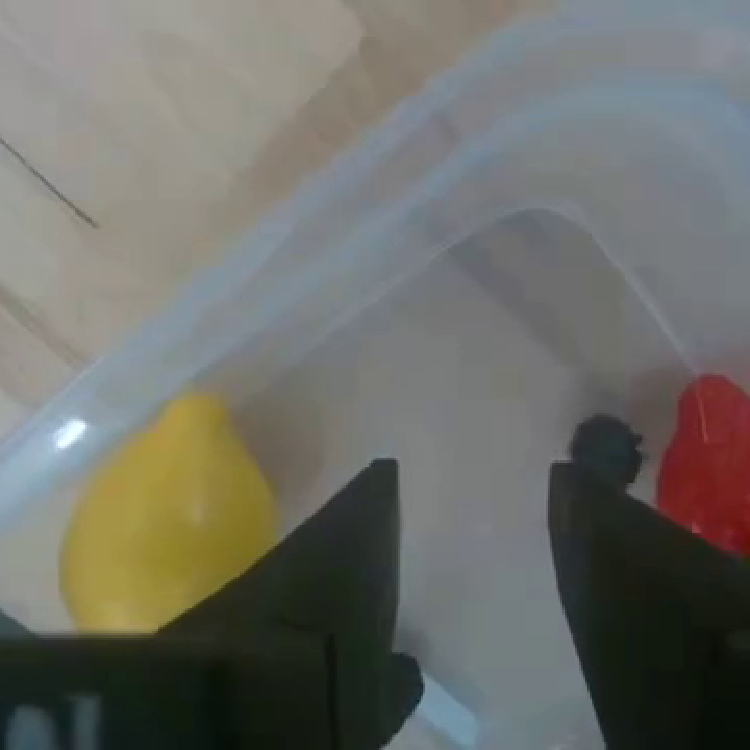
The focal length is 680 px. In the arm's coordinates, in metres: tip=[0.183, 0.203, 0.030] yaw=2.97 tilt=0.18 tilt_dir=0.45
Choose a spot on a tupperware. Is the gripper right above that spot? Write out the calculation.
Tupperware: at (738, 144)
Spot straight below the gripper: (503, 378)
Offset right in the picture ≈ 0.039 m
Offset up in the picture ≈ 0.048 m
Picture right, in the arm's axes = (cos(yaw), sin(yaw)) = (cos(2.97), sin(2.97)) = (-0.985, 0.171)
Picture up, in the arm's axes = (-sin(yaw), cos(yaw)) = (-0.171, -0.985)
Move = offset right × picture right + offset up × picture up = 0.039 × (-0.985, 0.171) + 0.048 × (-0.171, -0.985) = (-0.047, -0.041) m
Target = tip + move = (0.183, 0.203) + (-0.047, -0.041) = (0.136, 0.162) m
Length of the move = √((-0.047)² + (-0.041)²) = 0.062 m
Lined up (within 0.02 m)? 0.062 ≥ 0.02, so no
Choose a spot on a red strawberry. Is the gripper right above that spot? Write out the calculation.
Red strawberry: at (742, 463)
Spot straight below the gripper: (503, 378)
Offset right in the picture ≈ 0.044 m
Offset up in the picture ≈ -0.003 m
Picture right, in the arm's axes = (cos(yaw), sin(yaw)) = (cos(2.97), sin(2.97)) = (-0.985, 0.171)
Picture up, in the arm's axes = (-sin(yaw), cos(yaw)) = (-0.171, -0.985)
Move = offset right × picture right + offset up × picture up = 0.044 × (-0.985, 0.171) + (-0.003) × (-0.171, -0.985) = (-0.043, 0.010) m
Target = tip + move = (0.183, 0.203) + (-0.043, 0.010) = (0.140, 0.213) m
Length of the move = √((-0.043)² + 0.010²) = 0.044 m
Lined up (within 0.02 m)? 0.044 ≥ 0.02, so no
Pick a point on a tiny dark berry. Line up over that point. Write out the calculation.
Tiny dark berry: at (605, 442)
Spot straight below the gripper: (503, 378)
Offset right in the picture ≈ 0.023 m
Offset up in the picture ≈ -0.014 m
Picture right, in the arm's axes = (cos(yaw), sin(yaw)) = (cos(2.97), sin(2.97)) = (-0.985, 0.171)
Picture up, in the arm's axes = (-sin(yaw), cos(yaw)) = (-0.171, -0.985)
Move = offset right × picture right + offset up × picture up = 0.023 × (-0.985, 0.171) + (-0.014) × (-0.171, -0.985) = (-0.020, 0.018) m
Target = tip + move = (0.183, 0.203) + (-0.020, 0.018) = (0.163, 0.221) m
Length of the move = √((-0.020)² + 0.018²) = 0.027 m
Lined up to begin with (within 0.02 m)? 0.027 ≥ 0.02, so no
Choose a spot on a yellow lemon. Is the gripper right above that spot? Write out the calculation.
Yellow lemon: at (165, 536)
Spot straight below the gripper: (503, 378)
Offset right in the picture ≈ -0.062 m
Offset up in the picture ≈ -0.021 m
Picture right, in the arm's axes = (cos(yaw), sin(yaw)) = (cos(2.97), sin(2.97)) = (-0.985, 0.171)
Picture up, in the arm's axes = (-sin(yaw), cos(yaw)) = (-0.171, -0.985)
Move = offset right × picture right + offset up × picture up = -0.062 × (-0.985, 0.171) + (-0.021) × (-0.171, -0.985) = (0.065, 0.010) m
Target = tip + move = (0.183, 0.203) + (0.065, 0.010) = (0.248, 0.213) m
Length of the move = √(0.065² + 0.010²) = 0.066 m
Lined up (within 0.02 m)? 0.066 ≥ 0.02, so no
